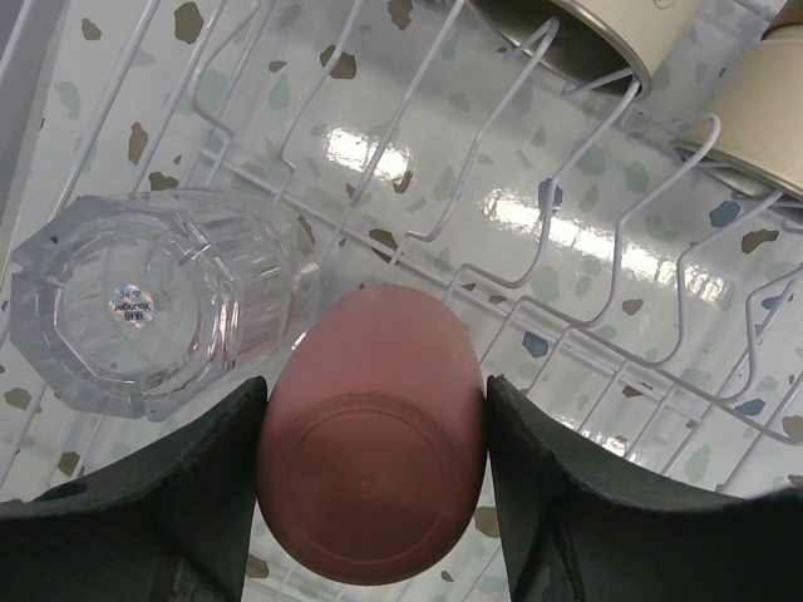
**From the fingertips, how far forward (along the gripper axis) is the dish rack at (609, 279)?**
roughly 0.09 m

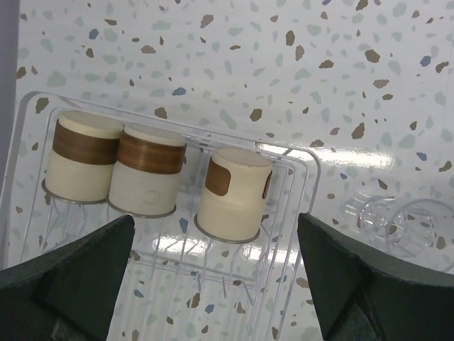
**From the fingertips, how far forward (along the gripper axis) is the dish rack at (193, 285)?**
roughly 0.06 m

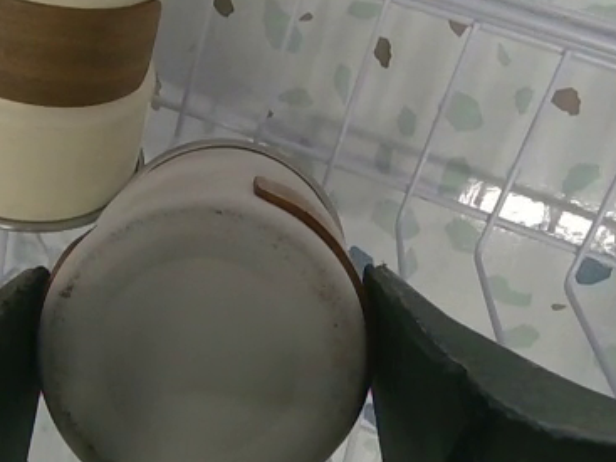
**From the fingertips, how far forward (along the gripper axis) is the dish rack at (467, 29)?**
roughly 0.11 m

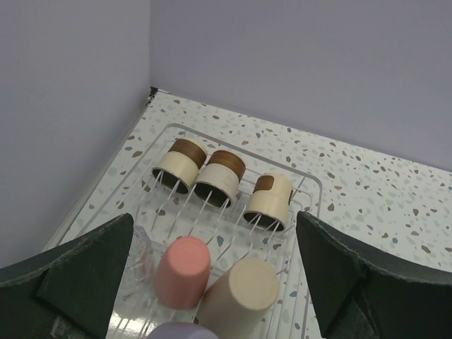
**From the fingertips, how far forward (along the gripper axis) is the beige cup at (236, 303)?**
roughly 0.01 m

